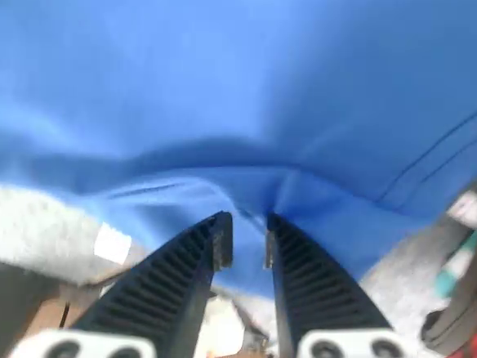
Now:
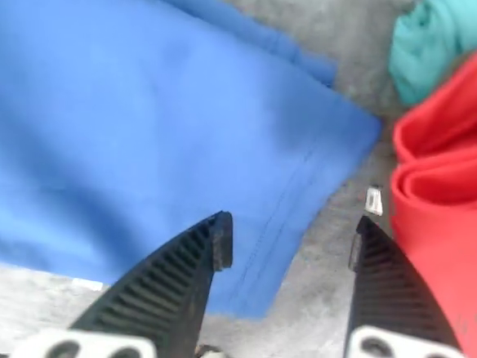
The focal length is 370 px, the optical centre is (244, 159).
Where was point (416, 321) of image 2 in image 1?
on the gripper
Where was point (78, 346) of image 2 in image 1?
on the gripper
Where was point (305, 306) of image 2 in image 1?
hidden
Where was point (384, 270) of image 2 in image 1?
on the gripper
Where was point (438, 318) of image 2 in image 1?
on the gripper
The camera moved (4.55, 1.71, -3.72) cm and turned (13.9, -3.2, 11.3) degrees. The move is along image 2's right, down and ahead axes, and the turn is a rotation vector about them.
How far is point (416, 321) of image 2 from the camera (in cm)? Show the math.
Match in image 1: it moves with the camera, so can't triangulate
Depth ~ 8.1 cm
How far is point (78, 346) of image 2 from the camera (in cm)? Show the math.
Match in image 1: it moves with the camera, so can't triangulate
Depth ~ 7.1 cm
